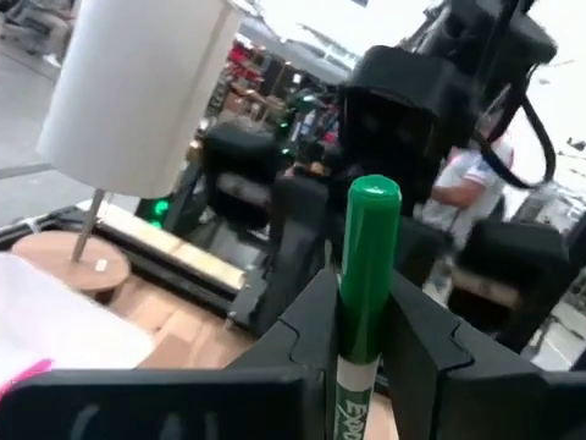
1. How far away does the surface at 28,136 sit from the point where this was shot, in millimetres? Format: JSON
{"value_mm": 3137}
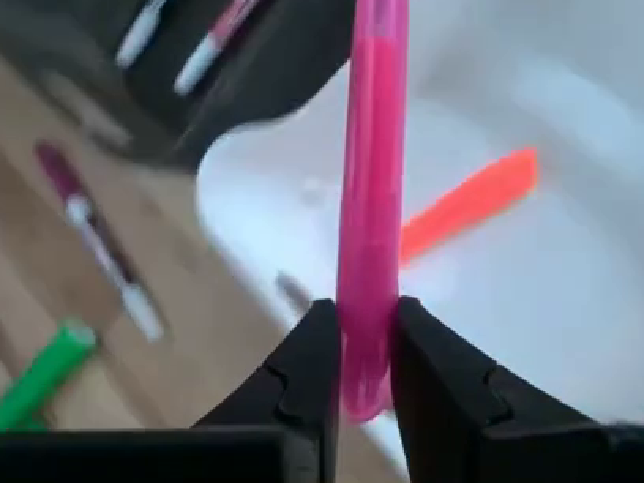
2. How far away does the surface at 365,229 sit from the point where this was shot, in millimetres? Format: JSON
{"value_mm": 98}
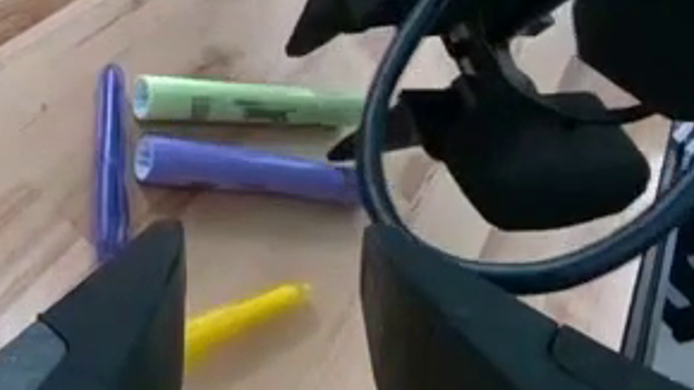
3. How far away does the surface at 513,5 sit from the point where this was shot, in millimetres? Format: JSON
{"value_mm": 276}
